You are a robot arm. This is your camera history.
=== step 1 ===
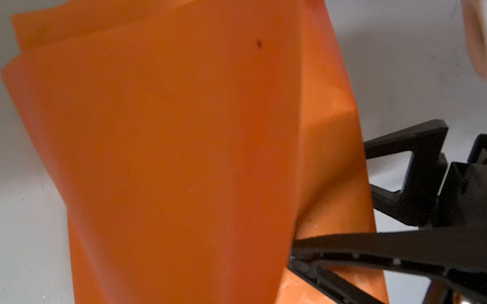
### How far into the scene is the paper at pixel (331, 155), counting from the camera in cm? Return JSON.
{"result_cm": 15.0}

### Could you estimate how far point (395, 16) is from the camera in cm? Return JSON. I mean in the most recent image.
{"result_cm": 26.5}

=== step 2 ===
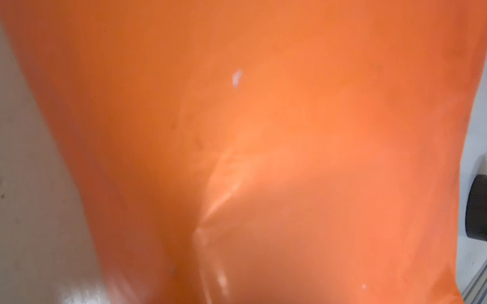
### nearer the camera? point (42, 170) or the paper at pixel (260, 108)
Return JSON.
{"result": "paper at pixel (260, 108)"}

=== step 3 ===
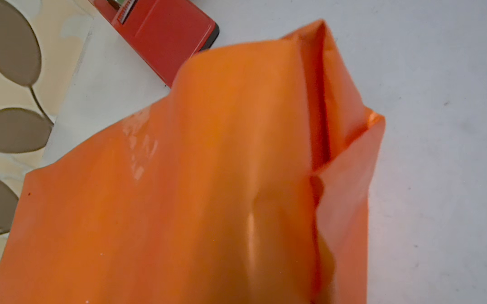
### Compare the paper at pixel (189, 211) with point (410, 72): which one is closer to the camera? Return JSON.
{"result": "paper at pixel (189, 211)"}

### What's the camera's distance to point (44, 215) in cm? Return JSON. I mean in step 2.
{"result_cm": 9.7}

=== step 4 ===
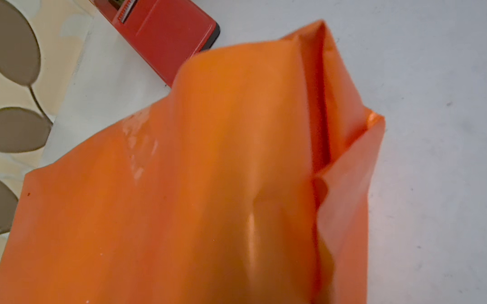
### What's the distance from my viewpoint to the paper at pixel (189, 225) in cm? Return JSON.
{"result_cm": 7.6}

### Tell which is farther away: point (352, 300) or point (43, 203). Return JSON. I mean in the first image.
{"result": "point (43, 203)"}

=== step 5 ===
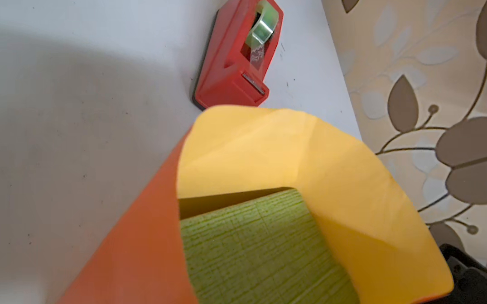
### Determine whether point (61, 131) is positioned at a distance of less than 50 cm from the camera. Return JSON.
{"result": true}

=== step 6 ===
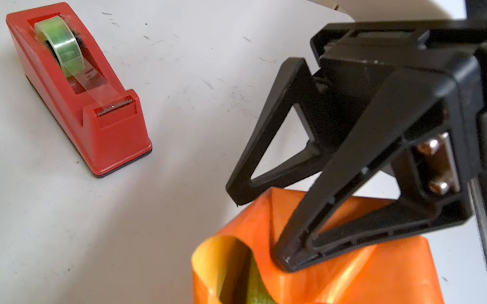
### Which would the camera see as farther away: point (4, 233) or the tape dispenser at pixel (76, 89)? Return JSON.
{"result": "tape dispenser at pixel (76, 89)"}

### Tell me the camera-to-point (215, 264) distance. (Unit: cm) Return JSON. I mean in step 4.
{"result_cm": 6.9}

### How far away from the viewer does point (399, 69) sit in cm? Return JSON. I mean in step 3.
{"result_cm": 15.7}

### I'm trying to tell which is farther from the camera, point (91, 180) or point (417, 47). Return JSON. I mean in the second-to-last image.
{"result": "point (417, 47)"}

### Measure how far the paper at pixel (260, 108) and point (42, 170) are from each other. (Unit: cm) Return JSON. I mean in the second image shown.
{"result_cm": 8.3}

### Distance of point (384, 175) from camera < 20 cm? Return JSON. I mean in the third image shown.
{"result": true}

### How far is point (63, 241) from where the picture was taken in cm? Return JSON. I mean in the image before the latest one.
{"result_cm": 19.9}

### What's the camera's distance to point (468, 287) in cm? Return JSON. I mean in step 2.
{"result_cm": 47.2}

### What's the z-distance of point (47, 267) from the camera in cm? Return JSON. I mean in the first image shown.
{"result_cm": 16.8}

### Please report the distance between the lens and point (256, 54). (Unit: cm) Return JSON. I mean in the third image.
{"result_cm": 9.2}

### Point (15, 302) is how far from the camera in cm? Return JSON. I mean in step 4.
{"result_cm": 16.2}

